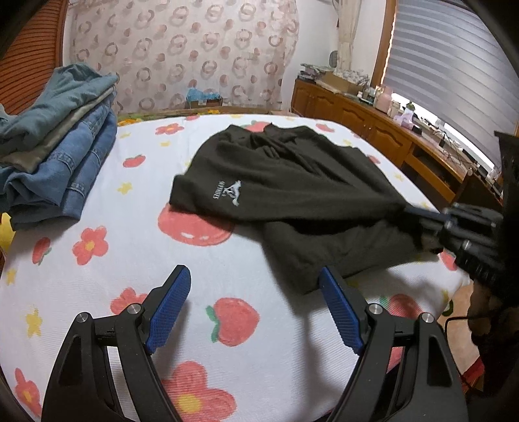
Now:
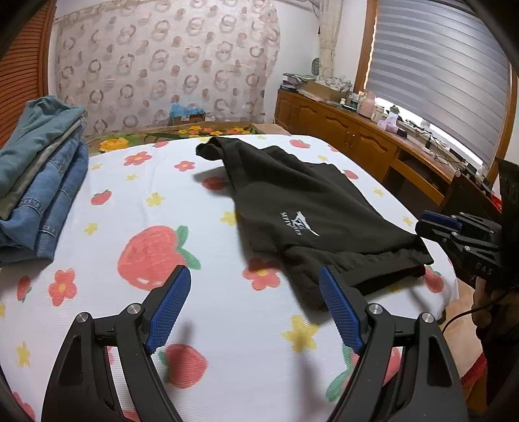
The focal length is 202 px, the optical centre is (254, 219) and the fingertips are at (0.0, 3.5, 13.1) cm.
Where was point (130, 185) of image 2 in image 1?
[165, 151]
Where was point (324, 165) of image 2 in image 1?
[349, 148]
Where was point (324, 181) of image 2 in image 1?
[351, 162]
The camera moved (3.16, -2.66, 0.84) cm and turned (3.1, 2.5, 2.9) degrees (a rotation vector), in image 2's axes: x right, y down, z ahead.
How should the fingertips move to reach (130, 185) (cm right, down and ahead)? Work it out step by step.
Match in image 1: (165, 151)
Lens distortion: too large to triangulate
Depth by eye ≈ 23.4 cm
Right of the camera ≈ -16.7 cm
Down from the camera ≈ -4.7 cm
From the fingertips = (right, down, depth) - fingertips = (-16.7, -4.7, 23.4) - (0.0, 3.5, 13.1) = (-16.7, -8.2, 10.3) cm
Is that point where the fingertips would close? no
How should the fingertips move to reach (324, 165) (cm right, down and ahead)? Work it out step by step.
Match in image 1: (349, 148)
Lens distortion: too large to triangulate
Depth by eye ≈ 31.8 cm
Right of the camera ≈ 11.9 cm
Down from the camera ≈ -9.3 cm
From the fingertips = (right, down, depth) - fingertips = (11.9, -9.3, 31.8) - (0.0, 3.5, 13.1) = (11.9, -12.8, 18.7) cm
Is that point where the fingertips would close? no
